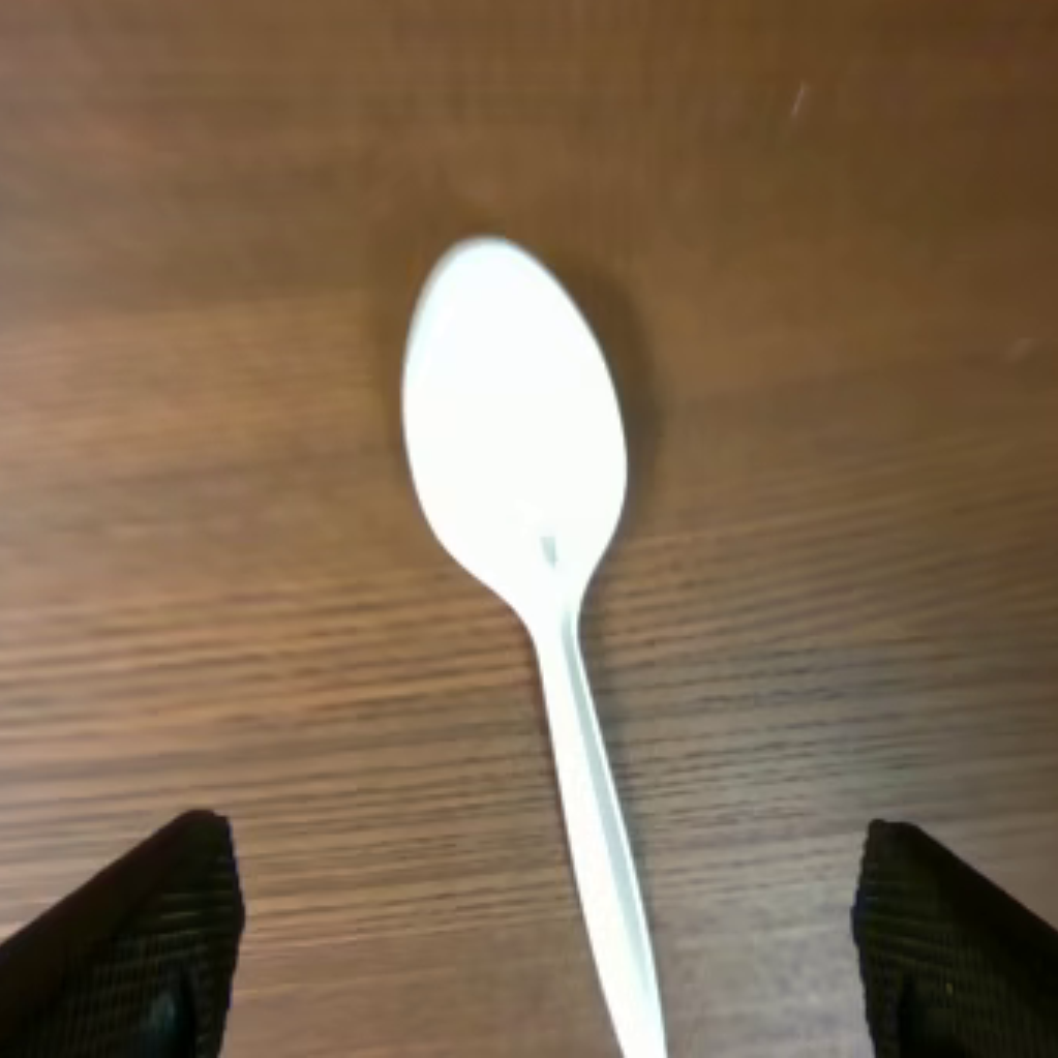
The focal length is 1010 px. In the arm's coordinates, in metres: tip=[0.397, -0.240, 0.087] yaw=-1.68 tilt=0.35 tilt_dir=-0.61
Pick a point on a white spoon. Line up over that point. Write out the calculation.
White spoon: pixel (510, 395)
Spot straight below the gripper: (459, 619)
Gap right in the picture ≈ 0.007 m
Gap up in the picture ≈ 0.042 m
Picture right, in the arm's axes = (cos(yaw), sin(yaw)) = (cos(-1.68), sin(-1.68)) = (-0.109, -0.994)
Picture up, in the arm's axes = (-sin(yaw), cos(yaw)) = (0.994, -0.109)
Move = gap right · picture right + gap up · picture up = 0.007 · (-0.109, -0.994) + 0.042 · (0.994, -0.109) = (0.041, -0.012) m
Target = tip + move = (0.397, -0.240) + (0.041, -0.012) = (0.438, -0.252) m
Length of the move = √(0.041² + (-0.012)²) = 0.043 m
Lined up to begin with (within 0.02 m)? 0.043 ≥ 0.02, so no
